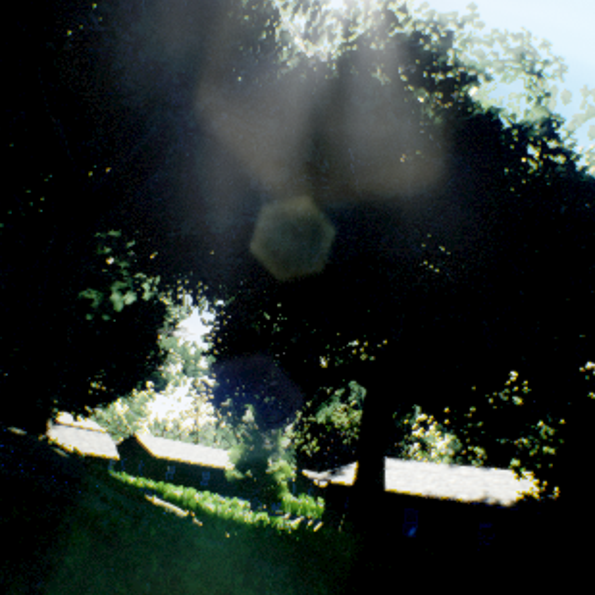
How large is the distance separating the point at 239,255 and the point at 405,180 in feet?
35.9

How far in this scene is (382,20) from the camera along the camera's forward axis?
24.7m

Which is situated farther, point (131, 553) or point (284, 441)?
point (284, 441)

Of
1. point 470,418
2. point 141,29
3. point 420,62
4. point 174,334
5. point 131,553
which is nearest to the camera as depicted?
point 131,553

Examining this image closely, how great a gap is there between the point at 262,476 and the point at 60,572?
236ft

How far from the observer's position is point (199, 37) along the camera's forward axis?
21.1 meters

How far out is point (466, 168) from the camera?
28.3 m

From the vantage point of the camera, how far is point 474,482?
36341 mm

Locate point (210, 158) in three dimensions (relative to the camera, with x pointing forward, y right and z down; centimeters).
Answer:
(2832, -399, -634)

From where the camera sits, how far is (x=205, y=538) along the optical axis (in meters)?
6.53

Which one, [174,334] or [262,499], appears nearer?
[174,334]

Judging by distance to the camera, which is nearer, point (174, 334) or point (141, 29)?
point (141, 29)

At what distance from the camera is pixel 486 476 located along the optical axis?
3748 cm

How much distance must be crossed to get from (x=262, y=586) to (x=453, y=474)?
113 feet

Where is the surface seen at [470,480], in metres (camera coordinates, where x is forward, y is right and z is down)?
(36.90, 10.30, 10.93)

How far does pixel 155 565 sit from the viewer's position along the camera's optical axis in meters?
6.10

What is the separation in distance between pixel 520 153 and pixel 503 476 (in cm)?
2008

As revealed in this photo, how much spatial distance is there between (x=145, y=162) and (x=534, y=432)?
57.7 ft

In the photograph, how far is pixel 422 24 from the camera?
2304cm

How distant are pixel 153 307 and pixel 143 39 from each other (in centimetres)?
3393

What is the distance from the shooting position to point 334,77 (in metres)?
24.3

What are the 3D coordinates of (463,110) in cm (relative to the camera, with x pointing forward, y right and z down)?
(2251, 592, -667)

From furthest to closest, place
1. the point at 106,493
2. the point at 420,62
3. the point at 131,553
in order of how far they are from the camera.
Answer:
the point at 420,62 → the point at 106,493 → the point at 131,553
